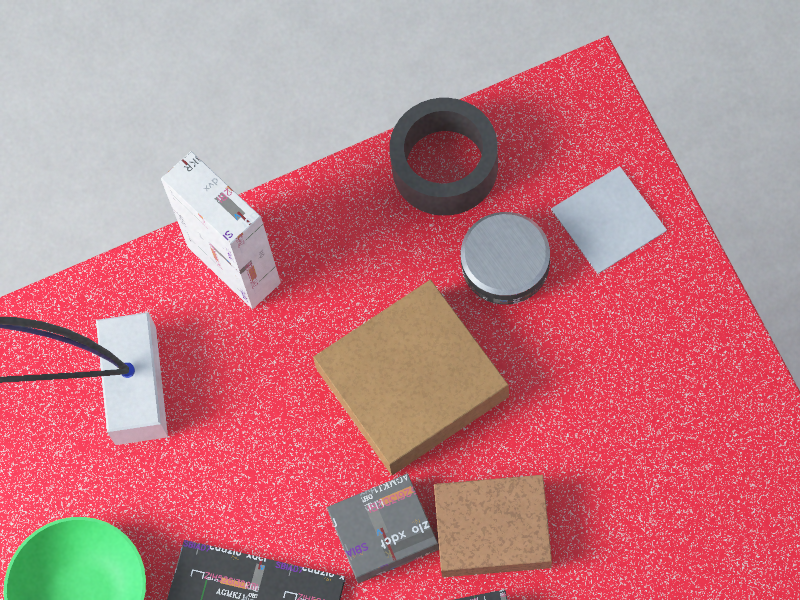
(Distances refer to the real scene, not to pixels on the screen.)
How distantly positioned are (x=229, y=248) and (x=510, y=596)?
409mm

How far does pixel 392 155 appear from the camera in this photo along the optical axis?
212.1 cm

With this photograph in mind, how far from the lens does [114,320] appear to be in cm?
207.9

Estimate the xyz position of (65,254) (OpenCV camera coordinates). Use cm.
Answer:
(-46.8, -6.4, 308.9)

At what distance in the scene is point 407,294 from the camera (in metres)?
2.082

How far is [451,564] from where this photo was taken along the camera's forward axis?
2002mm

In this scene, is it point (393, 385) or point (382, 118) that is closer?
point (393, 385)

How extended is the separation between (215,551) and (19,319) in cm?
29.4

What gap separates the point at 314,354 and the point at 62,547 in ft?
0.978

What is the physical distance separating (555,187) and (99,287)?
17.88 inches

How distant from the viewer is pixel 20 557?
202.2cm

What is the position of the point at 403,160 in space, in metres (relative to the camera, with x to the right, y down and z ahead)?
(0.003, -0.134, 2.118)

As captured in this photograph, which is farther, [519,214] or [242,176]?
[242,176]

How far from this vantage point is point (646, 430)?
2066 millimetres

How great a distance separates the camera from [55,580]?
204.3 cm

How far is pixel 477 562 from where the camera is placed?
2.001 metres
